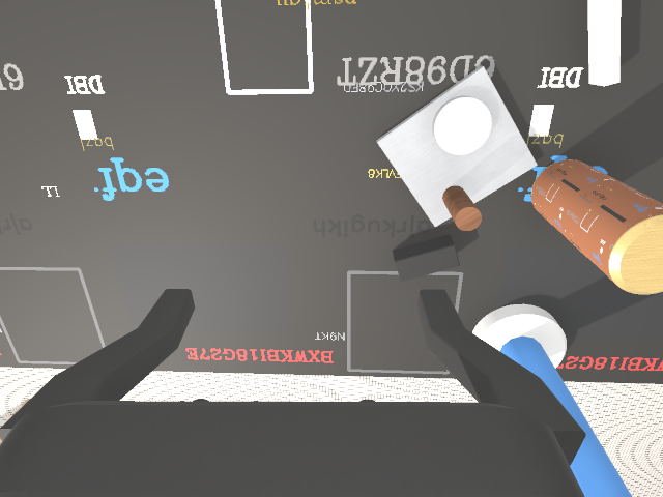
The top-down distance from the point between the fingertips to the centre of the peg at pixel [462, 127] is 10.4 centimeters.
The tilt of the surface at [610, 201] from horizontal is 90°.
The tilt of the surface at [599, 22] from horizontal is 89°.
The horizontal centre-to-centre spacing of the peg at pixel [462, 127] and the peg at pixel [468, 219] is 6.1 centimeters.
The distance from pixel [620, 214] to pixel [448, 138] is 13.3 centimeters.
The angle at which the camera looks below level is 64°.
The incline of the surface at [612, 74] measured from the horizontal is 0°.
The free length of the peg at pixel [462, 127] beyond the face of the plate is 0.9 centimeters.
